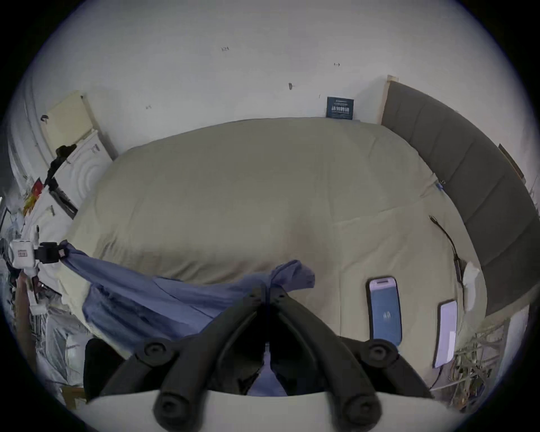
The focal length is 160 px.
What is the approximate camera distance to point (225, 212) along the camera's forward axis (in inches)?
15.62

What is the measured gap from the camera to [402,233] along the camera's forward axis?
302 mm

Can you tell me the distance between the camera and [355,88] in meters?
0.659

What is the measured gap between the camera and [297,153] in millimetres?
527

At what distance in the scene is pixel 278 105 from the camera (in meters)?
0.814

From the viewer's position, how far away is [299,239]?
1.096ft

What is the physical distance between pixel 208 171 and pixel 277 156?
0.797 feet

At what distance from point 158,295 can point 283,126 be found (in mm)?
802

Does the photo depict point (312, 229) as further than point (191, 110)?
No

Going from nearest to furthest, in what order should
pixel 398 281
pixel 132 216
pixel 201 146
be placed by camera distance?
pixel 398 281
pixel 132 216
pixel 201 146

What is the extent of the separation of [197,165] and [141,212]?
0.270 meters

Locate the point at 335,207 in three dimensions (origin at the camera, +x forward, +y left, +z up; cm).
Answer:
(37.2, -16.1, 2.3)

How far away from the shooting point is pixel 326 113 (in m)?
0.827

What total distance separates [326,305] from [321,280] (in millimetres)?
49

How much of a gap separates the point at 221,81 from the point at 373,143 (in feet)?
2.869

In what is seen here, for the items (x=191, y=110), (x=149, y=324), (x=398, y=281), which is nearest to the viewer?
(x=149, y=324)

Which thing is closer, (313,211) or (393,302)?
(393,302)

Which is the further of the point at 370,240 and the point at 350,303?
the point at 370,240

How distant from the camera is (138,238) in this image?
0.371 metres

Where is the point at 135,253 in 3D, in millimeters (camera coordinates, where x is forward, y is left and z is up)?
(341, 383, -105)

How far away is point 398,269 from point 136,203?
82.9cm

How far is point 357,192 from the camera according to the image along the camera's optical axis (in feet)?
1.286

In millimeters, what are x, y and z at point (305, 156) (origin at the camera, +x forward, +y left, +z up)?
(515, -121, 206)
